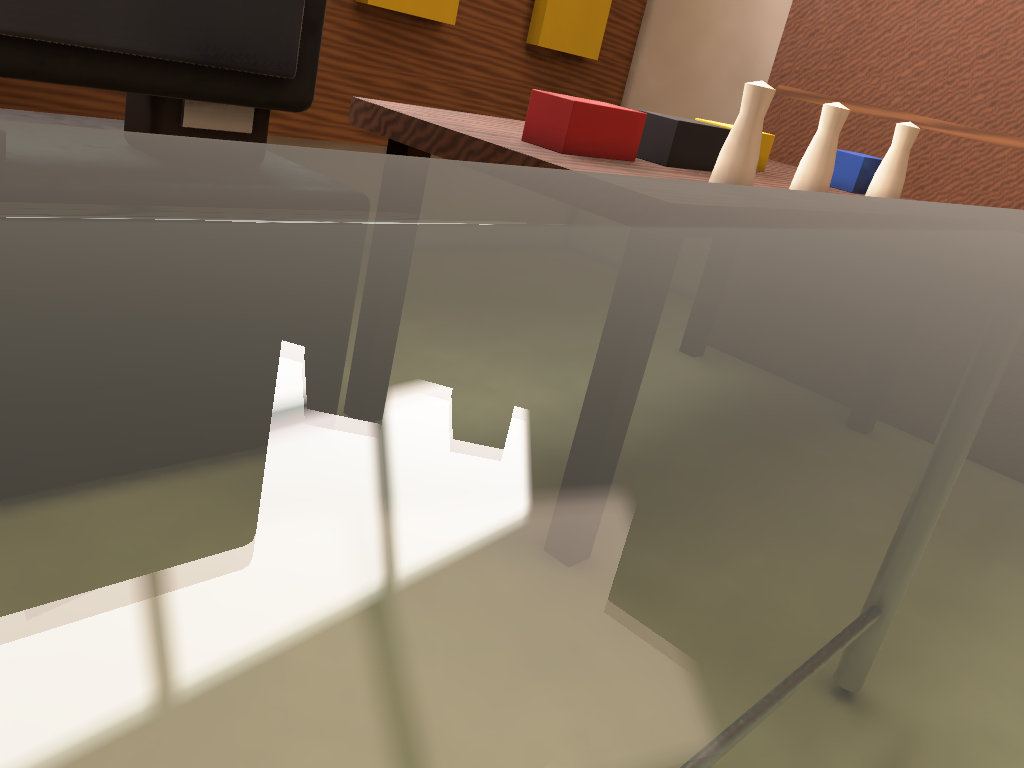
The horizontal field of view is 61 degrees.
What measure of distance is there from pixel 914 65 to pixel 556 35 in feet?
4.185

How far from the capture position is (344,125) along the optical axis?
279.2 cm

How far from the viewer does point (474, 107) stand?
3161mm

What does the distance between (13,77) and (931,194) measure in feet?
7.499

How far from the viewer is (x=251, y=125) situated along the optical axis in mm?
1540

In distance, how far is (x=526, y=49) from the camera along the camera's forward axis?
10.602ft

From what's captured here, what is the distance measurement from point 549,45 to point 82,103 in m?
1.666

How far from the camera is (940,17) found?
2.427 metres

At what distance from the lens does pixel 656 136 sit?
1717 mm

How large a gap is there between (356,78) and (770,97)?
1.603 m

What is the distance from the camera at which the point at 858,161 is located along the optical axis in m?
2.146

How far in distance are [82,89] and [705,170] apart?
154.8 cm

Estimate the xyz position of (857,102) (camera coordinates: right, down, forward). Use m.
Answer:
(1.025, -0.835, 2.603)

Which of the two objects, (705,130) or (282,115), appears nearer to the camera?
(705,130)

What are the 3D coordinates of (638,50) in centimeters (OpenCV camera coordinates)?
(52.9, -139.5, 367.0)

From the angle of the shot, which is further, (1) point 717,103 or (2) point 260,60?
(1) point 717,103

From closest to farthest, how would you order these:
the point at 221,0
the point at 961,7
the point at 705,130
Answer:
the point at 221,0 → the point at 705,130 → the point at 961,7

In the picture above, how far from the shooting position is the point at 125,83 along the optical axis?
51.06 inches

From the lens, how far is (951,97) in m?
2.433

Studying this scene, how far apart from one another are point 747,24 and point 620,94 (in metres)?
0.601

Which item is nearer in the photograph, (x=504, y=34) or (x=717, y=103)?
(x=504, y=34)

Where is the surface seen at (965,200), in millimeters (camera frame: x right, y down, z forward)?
(1263, -511, 2442)

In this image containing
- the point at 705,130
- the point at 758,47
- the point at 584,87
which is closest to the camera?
the point at 705,130
